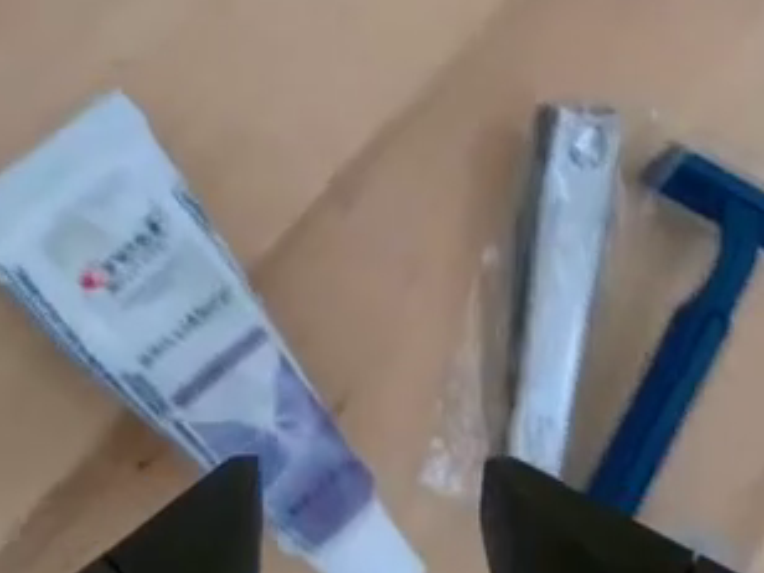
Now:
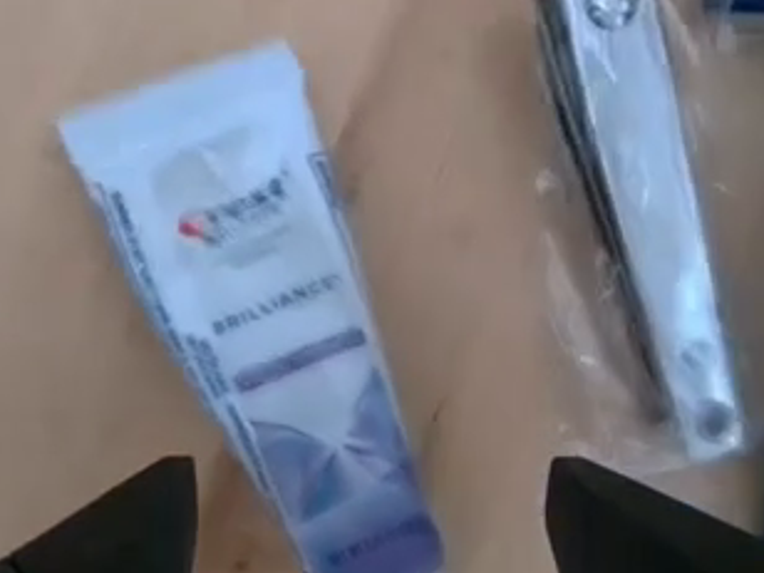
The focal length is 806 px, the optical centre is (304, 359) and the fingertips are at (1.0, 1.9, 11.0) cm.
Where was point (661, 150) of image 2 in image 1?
[578, 268]
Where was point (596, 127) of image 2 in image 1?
[542, 233]
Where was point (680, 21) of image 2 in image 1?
[622, 183]
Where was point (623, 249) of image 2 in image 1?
[523, 329]
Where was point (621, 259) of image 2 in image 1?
[520, 336]
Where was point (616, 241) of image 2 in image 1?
[520, 322]
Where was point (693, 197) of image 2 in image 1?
[584, 316]
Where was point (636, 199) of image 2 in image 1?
[546, 298]
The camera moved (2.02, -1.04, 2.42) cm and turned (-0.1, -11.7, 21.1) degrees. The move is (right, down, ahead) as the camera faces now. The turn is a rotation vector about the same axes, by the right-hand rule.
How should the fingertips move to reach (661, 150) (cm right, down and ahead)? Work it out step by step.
Same point in image 1: (578, 268)
Lens distortion: small
Without the rotation = (578, 268) rotated by (0.1, 11.7, -21.1) degrees = (716, 125)
Shift in x = 716 − 661 = 55 px
Pixels from centre = 716 − 304 = 412 px
Depth = (focal length × move right − pixels from centre × move ahead) / shift = (806 × 2.02 − 412 × 2.42) / 55 = (1628.12 − 997.04) / 55 = 631.08 / 55 = 11.5 cm
Right of the camera = (x − centre x) × depth / focal length = (661 − 304) × 11.5 / 806 = 5.1 cm
Down from the camera = (y − centre y) × depth / focal length = (150 − 359) × 11.5 / 806 = -3.0 cm
Offset = (right, down, depth) − fingertips = (5.1, -3.0, 11.5) − (1.0, 1.9, 11.0) = (4.1, -4.9, 0.5) cm
Between the fingers? no
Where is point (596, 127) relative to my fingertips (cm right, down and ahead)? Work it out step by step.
Same point in image 1: (542, 233)
Lens distortion: small
Without the rotation = (542, 233) rotated by (0.1, 11.7, -21.1) degrees = (662, 107)
Shift in x = 662 − 596 = 66 px
Pixels from centre = 662 − 304 = 358 px
Depth = (focal length × move right − pixels from centre × move ahead) / shift = (806 × 2.02 − 358 × 2.42) / 66 = (1628.12 − 866.36) / 66 = 761.76 / 66 = 11.5 cm
Right of the camera = (x − centre x) × depth / focal length = (596 − 304) × 11.5 / 806 = 4.2 cm
Down from the camera = (y − centre y) × depth / focal length = (127 − 359) × 11.5 / 806 = -3.3 cm
Offset = (right, down, depth) − fingertips = (4.2, -3.3, 11.5) − (1.0, 1.9, 11.0) = (3.2, -5.2, 0.5) cm
Between the fingers? no
